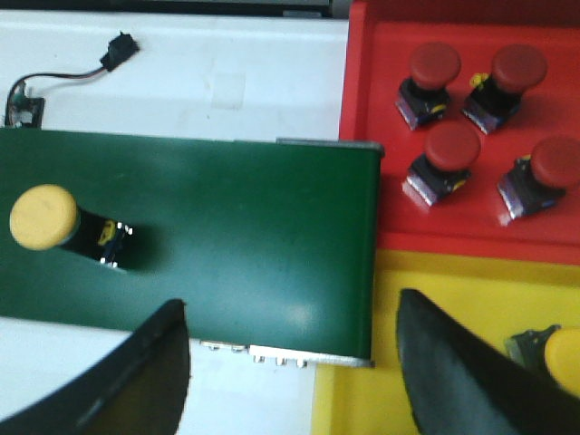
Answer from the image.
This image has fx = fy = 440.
Prompt: To swap the red button at (436, 63) and the yellow button at (43, 215), which way should someone at the camera slide the red button at (436, 63), left or right?
Response: left

Prompt: If someone behind the camera can't find the red button at (436, 63), should I say check to the right or left of the yellow button at (43, 215)?
Response: right

